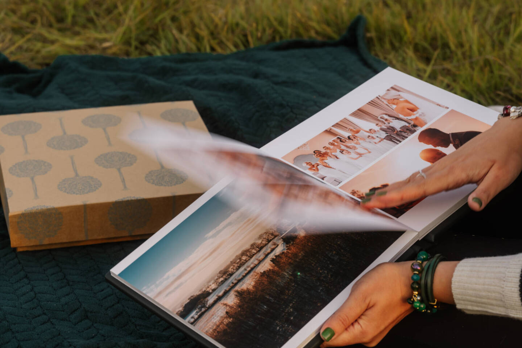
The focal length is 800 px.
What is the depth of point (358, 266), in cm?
93.0
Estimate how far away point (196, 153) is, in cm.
109.8
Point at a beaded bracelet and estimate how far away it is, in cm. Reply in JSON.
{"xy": [416, 281], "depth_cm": 90.7}
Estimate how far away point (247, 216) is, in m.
0.97
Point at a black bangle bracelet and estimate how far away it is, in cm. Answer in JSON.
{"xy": [430, 279], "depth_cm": 90.6}
